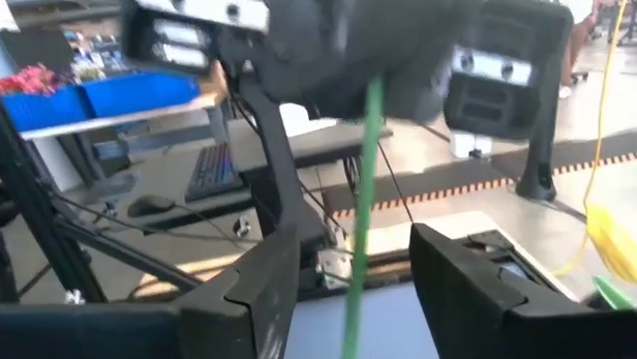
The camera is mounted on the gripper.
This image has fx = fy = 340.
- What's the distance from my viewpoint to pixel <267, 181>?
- 89.7 cm
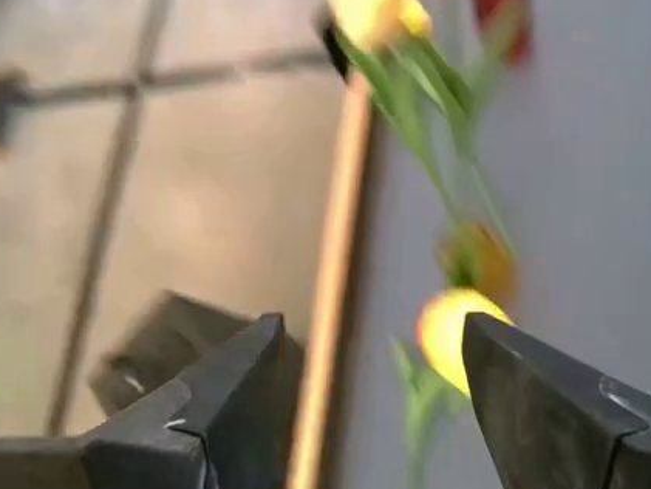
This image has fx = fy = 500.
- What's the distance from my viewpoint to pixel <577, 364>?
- 7.9 cm
